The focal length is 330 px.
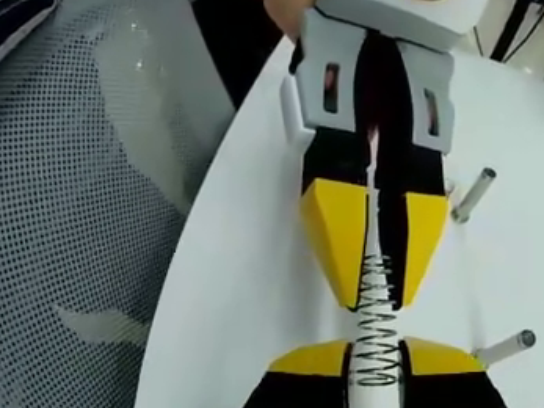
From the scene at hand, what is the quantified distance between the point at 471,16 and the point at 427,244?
10.7 cm

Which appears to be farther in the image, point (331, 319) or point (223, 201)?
point (223, 201)

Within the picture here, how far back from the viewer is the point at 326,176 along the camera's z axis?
122 millimetres

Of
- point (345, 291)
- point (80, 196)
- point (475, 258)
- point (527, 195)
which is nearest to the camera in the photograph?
point (345, 291)

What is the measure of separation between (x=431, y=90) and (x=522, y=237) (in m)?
0.190

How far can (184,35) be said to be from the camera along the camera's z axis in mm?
262

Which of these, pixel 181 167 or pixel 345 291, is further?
pixel 181 167

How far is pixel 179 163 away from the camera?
27.5 centimetres

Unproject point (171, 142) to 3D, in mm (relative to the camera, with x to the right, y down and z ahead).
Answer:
(-86, -50, 267)

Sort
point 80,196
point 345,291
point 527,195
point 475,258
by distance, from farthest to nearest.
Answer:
point 527,195, point 475,258, point 80,196, point 345,291

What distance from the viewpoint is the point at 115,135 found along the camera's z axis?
221 millimetres

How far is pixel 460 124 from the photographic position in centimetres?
32.4

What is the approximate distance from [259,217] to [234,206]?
0.88 inches

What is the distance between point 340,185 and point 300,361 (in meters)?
0.064

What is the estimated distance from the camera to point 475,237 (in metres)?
0.232

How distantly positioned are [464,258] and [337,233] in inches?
6.46

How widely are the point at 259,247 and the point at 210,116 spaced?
141 millimetres

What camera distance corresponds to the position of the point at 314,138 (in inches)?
5.04

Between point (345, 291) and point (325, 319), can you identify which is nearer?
point (345, 291)

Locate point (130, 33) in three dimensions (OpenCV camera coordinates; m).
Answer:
(-0.116, -0.123, 0.214)

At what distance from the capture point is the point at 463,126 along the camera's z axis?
12.63 inches

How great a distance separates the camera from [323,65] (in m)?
0.133

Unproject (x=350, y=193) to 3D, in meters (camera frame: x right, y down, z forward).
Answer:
(0.029, -0.004, 0.121)
